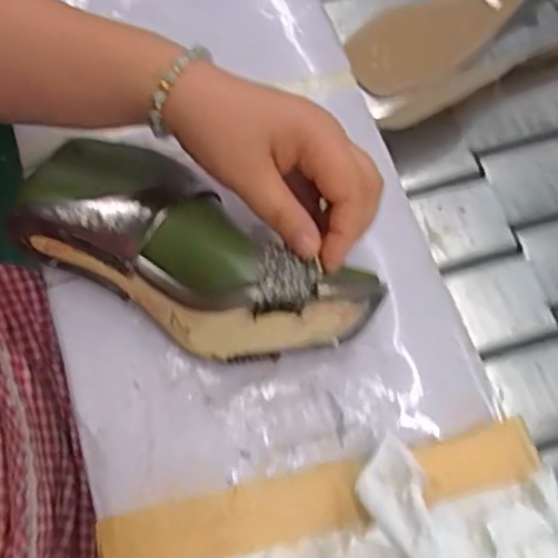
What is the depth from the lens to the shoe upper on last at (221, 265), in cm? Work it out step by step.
Opposite edges: (32, 170), (336, 345)
True span across the view ≈ 21.3 cm
Span in the image = √((336 − 32)² + (345 − 170)²) = 351 px
Focal length ≈ 690 px
Depth = focal length × true span / span in the image = 690 × 21.3 / 351 = 41.9 cm
